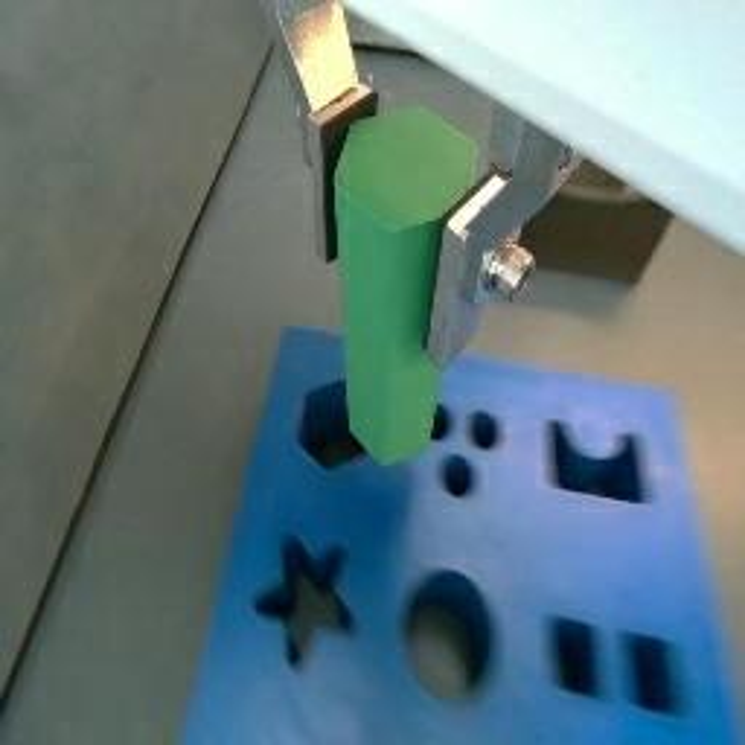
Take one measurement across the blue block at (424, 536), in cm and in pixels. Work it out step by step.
Physical span ≈ 23.4 cm
Opposite edges: (234, 536), (699, 536)
Apparent span = 699 − 234 = 465 px
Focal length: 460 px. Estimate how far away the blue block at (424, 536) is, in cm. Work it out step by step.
Depth = focal length × physical span ÷ apparent span = 460 × 23.4 ÷ 465 = 23.1 cm
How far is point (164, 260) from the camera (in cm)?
36.0
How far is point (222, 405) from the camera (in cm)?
31.6
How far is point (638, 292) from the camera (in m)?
0.367
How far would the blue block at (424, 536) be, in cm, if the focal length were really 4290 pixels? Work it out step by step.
Depth = focal length × physical span ÷ apparent span = 4290 × 23.4 ÷ 465 = 215.9 cm
